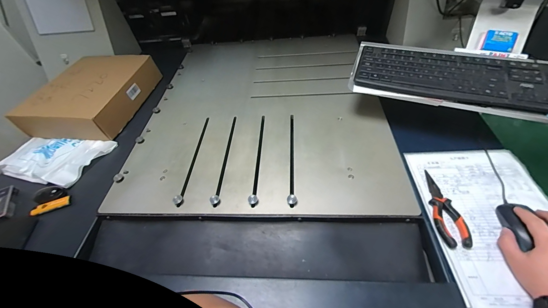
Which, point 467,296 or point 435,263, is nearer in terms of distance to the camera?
point 467,296

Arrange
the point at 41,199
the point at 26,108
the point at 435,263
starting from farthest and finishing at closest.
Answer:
1. the point at 26,108
2. the point at 41,199
3. the point at 435,263

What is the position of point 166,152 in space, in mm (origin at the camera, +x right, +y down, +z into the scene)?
(-269, -4, 599)

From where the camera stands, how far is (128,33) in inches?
38.10

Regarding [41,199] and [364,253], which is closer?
[364,253]

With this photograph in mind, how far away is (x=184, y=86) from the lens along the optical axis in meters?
0.79

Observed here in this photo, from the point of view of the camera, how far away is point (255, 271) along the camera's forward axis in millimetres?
445

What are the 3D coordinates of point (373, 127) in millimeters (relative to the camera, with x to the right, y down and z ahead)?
(247, -67, 599)

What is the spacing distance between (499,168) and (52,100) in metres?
1.09

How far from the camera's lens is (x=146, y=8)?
1.03 metres

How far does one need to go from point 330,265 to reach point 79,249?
50.0cm

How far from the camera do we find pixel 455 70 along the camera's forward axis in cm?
52.3

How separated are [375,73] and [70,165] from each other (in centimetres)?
77.4

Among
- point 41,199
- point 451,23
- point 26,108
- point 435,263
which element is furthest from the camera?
point 451,23

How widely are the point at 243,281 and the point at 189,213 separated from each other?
170mm

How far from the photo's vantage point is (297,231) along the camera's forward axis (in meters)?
0.47

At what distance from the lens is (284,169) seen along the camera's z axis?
20.96 inches

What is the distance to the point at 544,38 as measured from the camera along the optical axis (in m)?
1.66

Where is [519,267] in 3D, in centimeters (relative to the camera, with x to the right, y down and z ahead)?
(37.2, 17.2, 36.3)

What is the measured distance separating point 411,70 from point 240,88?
1.537 feet

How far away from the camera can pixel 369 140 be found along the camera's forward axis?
56.9 centimetres

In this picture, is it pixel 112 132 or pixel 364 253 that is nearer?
pixel 364 253

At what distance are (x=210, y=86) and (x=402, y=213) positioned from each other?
0.64 m
